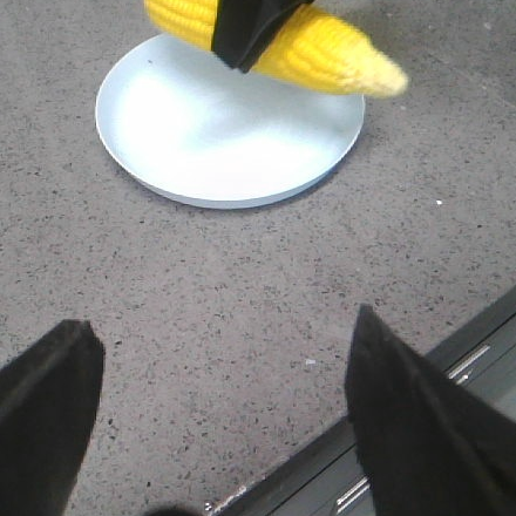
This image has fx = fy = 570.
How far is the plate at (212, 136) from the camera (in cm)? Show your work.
True span ≈ 17.1 cm
Opposite edges: (97, 94), (332, 168)
Span in pixels = √((332 - 97)² + (168 - 94)²) = 246 px
Distance from the camera = focal length · true span / span in pixels = 570 · 17.1 / 246 = 39.6 cm
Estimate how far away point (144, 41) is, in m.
0.469
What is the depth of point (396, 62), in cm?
44.1
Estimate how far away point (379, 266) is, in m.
0.331
